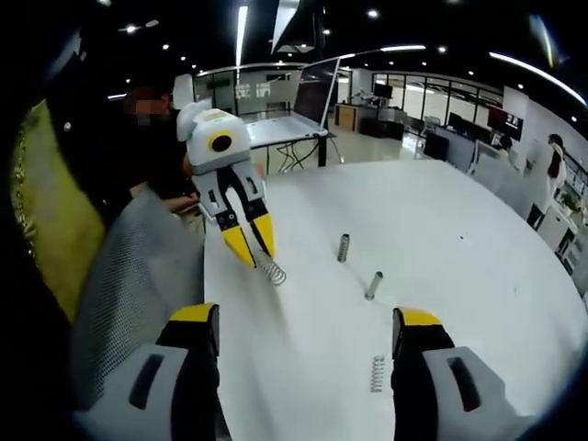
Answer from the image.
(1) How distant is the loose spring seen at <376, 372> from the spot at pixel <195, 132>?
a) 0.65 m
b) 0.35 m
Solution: b
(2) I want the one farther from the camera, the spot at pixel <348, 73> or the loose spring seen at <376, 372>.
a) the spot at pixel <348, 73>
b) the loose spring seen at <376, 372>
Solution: a
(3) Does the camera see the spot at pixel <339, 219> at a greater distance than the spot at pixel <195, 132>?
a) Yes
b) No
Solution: a
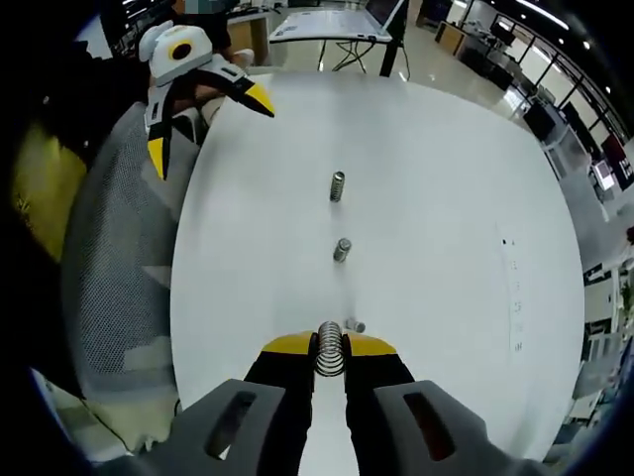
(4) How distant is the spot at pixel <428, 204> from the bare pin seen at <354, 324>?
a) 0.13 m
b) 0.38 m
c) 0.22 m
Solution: c
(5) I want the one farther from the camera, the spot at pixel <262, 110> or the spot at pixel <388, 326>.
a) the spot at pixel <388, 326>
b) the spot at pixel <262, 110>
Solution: a
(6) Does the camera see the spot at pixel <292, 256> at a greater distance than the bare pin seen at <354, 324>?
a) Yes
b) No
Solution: a
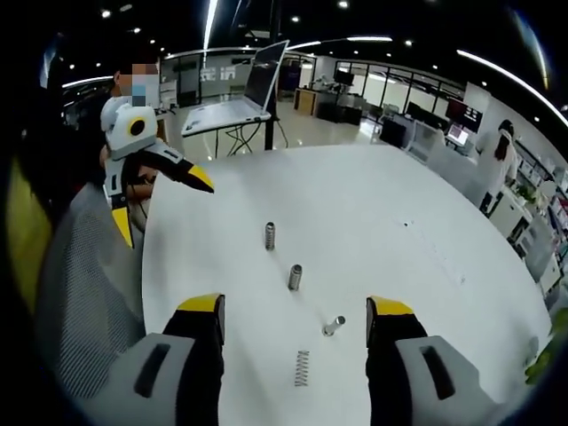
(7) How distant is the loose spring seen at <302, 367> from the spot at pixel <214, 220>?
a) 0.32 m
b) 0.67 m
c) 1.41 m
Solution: a
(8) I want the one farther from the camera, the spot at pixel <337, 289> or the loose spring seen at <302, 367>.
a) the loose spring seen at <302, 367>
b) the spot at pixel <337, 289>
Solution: b
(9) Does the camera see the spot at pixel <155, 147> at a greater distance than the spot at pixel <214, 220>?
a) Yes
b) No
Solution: b
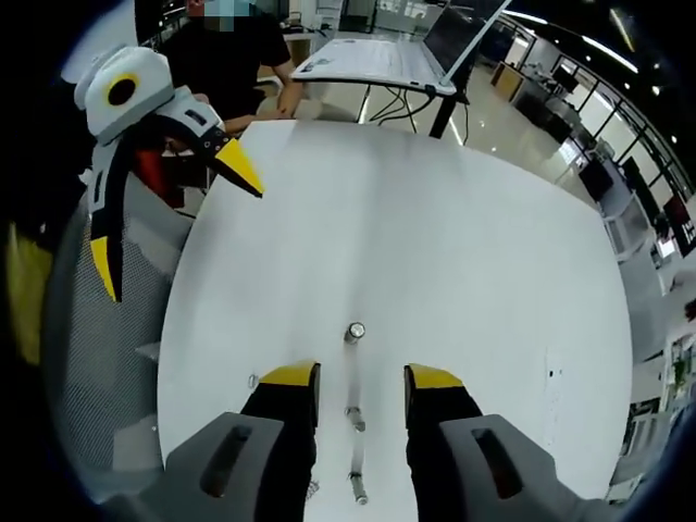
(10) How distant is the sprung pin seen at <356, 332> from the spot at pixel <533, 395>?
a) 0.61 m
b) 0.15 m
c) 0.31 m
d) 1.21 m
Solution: c
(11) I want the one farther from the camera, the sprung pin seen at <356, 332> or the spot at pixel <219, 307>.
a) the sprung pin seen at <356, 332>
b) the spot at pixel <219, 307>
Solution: b
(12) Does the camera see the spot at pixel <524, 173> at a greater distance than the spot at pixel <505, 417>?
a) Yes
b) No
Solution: a
